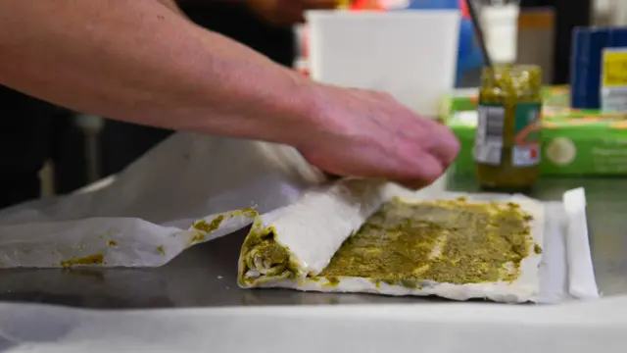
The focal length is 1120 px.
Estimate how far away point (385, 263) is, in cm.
88.7
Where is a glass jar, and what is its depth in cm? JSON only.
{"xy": [508, 127], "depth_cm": 116.6}
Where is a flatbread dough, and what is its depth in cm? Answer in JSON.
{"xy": [415, 275], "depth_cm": 85.4}
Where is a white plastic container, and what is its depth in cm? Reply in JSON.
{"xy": [387, 53], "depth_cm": 147.2}
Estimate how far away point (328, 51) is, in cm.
148.0
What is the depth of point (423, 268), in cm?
86.8
